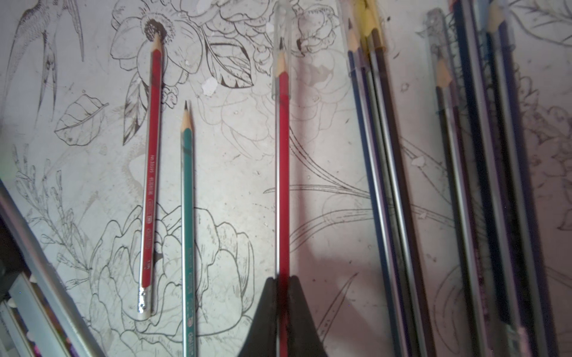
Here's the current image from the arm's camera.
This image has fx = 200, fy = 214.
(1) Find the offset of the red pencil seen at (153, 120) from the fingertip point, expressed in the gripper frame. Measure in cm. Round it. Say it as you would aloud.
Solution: Left nine centimetres, up six centimetres, forward seven centimetres.
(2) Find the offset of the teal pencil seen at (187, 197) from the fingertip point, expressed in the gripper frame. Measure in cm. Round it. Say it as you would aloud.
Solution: Left six centimetres, up two centimetres, forward four centimetres.
